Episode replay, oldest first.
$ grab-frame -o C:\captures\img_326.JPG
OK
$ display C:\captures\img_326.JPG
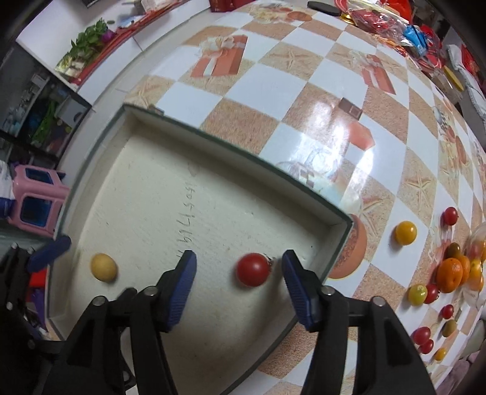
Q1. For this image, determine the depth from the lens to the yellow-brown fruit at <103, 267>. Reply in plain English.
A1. By my estimate, the yellow-brown fruit at <103, 267> is 11.9 cm from the camera.

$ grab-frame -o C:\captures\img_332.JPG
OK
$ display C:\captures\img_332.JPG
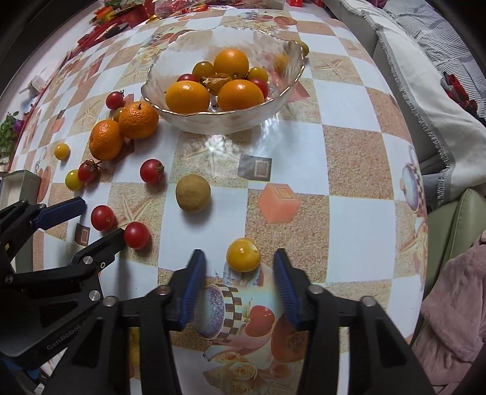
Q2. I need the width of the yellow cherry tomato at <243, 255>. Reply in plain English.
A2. The estimated width of the yellow cherry tomato at <243, 255> is 2.1 cm.

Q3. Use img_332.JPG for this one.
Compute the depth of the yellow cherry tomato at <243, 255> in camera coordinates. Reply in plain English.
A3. The camera sees the yellow cherry tomato at <243, 255> at a depth of 11.0 cm.

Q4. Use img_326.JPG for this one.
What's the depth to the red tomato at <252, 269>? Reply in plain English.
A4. The camera is separated from the red tomato at <252, 269> by 11.2 cm.

